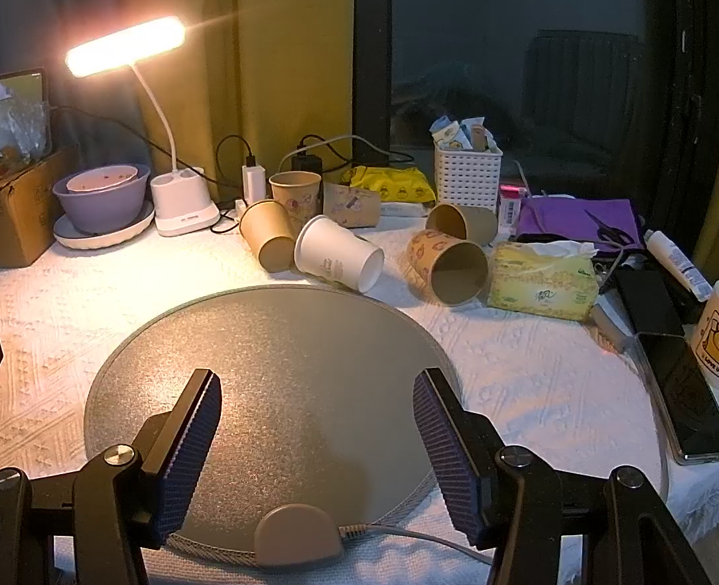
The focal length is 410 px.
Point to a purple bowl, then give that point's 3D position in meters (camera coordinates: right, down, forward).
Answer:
(101,206), at (-0.373, -0.121, 0.498)

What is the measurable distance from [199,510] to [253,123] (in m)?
0.554

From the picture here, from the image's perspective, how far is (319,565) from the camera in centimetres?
19.8

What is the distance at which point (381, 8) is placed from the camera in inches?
22.13

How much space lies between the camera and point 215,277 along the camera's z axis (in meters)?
0.480

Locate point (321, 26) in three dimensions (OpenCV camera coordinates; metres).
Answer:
(-0.048, -0.393, 0.513)

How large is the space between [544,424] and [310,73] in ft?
1.838

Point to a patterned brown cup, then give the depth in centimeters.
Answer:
(446,269), 44.5 centimeters

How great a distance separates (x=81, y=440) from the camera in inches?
10.00

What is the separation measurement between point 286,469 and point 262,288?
0.242 metres

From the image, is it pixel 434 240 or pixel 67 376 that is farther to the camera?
pixel 434 240

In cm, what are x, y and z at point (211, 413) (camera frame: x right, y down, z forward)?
(-4.1, 3.5, 10.7)

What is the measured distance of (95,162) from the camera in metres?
0.597

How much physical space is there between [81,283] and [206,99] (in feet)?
1.081

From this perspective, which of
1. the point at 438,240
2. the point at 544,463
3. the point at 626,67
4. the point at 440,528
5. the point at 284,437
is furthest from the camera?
the point at 626,67

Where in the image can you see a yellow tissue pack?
(542, 285)

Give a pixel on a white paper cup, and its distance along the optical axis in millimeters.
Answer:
(339, 263), 437 millimeters

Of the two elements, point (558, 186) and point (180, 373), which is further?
point (558, 186)

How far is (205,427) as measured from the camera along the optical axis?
10.2 cm

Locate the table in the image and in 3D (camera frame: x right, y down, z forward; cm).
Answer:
(11, 364), at (-35.1, 8.2, 30.1)

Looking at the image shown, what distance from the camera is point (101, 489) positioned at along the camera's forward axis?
0.061 meters

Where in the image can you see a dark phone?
[687, 398]

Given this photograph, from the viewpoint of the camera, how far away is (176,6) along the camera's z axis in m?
0.432
